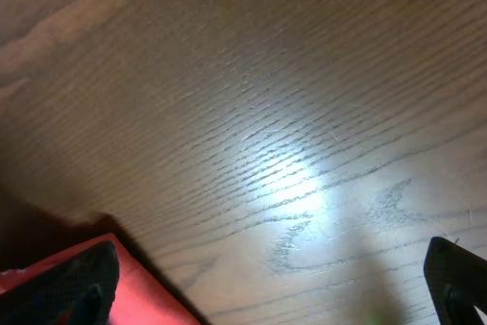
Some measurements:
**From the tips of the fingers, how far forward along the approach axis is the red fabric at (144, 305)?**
0.11 metres

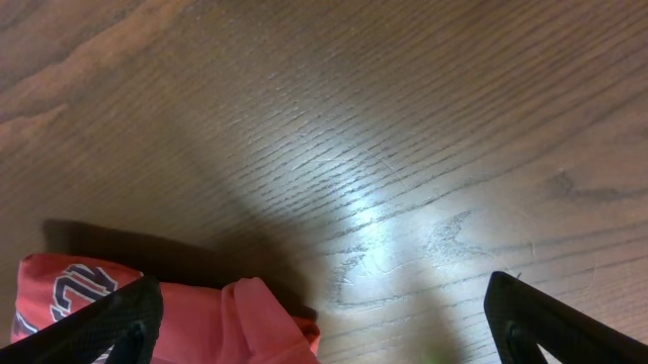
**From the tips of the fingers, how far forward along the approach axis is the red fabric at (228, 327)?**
0.08 metres

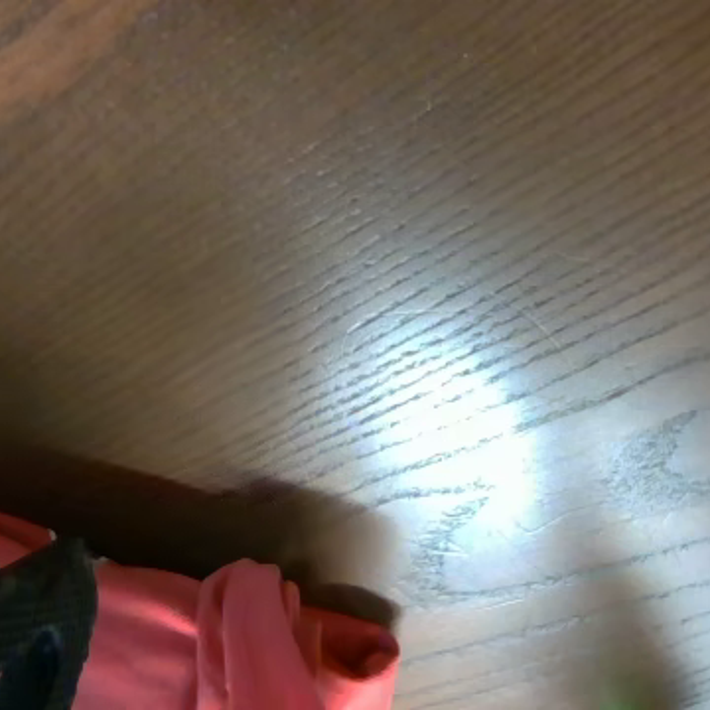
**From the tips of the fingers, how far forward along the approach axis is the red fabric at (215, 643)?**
0.09 metres

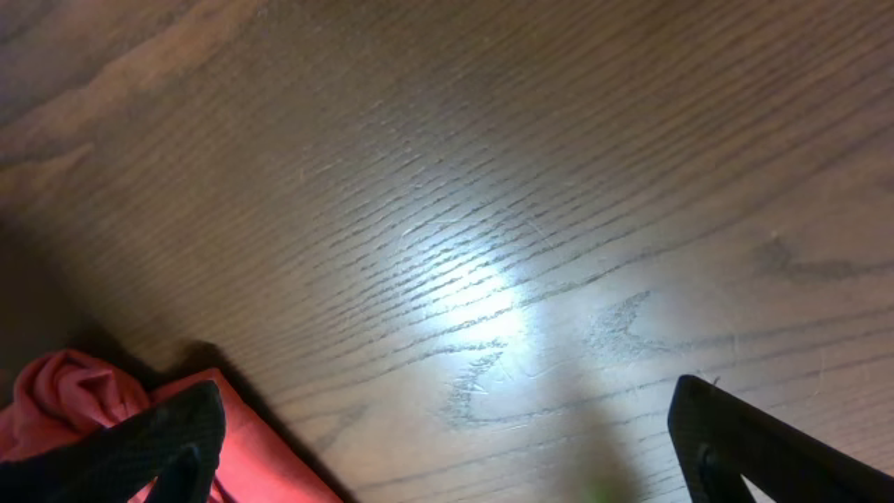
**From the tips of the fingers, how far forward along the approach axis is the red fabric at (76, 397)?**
0.10 metres

